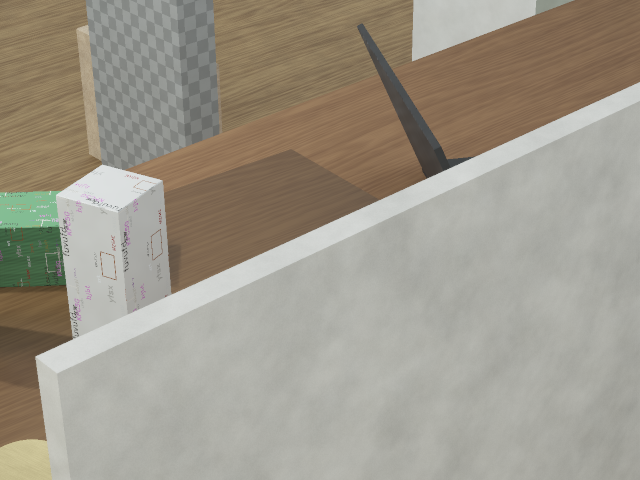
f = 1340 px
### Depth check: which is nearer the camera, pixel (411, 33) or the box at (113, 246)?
box at (113, 246)

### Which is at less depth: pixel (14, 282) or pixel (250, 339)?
pixel (250, 339)

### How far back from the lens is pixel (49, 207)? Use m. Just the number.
1.49

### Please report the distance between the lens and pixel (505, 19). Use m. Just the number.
2.55

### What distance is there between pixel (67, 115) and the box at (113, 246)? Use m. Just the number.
2.48

